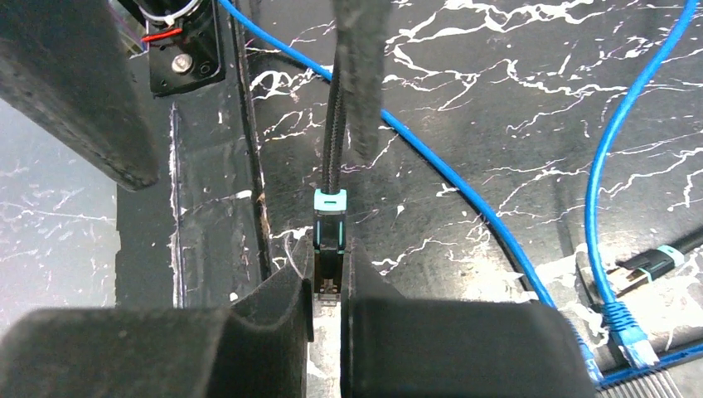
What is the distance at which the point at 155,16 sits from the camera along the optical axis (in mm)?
322

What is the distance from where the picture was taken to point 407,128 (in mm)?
268

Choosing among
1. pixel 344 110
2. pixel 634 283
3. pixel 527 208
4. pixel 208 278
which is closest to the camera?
pixel 344 110

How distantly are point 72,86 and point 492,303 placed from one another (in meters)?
0.093

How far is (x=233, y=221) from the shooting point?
0.275 meters

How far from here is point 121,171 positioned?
3.58 inches

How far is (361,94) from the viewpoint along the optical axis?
77 mm

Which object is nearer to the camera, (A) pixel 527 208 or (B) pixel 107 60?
(B) pixel 107 60

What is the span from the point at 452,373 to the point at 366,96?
61 mm

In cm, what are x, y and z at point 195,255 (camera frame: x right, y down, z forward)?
(-11.9, 4.0, 27.2)

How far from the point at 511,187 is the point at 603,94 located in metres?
0.094

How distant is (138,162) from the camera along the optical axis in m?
0.096

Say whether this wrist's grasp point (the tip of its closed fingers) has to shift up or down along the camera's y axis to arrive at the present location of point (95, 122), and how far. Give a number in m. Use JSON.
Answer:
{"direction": "up", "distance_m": 0.036}

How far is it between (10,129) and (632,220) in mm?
530

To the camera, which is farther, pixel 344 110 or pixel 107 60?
pixel 344 110

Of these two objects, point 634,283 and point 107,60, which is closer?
point 107,60

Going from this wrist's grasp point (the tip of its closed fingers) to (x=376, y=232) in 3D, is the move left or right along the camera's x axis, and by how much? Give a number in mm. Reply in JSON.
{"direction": "right", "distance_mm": 25}

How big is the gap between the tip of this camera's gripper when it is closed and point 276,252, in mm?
121

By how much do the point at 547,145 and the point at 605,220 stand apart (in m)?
0.060

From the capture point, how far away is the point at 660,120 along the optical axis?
9.24 inches

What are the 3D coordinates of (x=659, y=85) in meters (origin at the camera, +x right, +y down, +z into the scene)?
(0.209, -0.079, 0.241)

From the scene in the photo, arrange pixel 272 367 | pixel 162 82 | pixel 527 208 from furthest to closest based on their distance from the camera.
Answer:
pixel 162 82 → pixel 527 208 → pixel 272 367

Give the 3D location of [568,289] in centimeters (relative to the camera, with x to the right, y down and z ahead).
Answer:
(13.1, 5.3, 21.7)

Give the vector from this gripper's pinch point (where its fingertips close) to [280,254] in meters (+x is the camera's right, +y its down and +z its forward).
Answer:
(-0.043, 0.019, 0.109)

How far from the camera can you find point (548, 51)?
263 mm

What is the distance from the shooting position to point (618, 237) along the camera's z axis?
0.219 metres

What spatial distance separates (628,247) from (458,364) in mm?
247
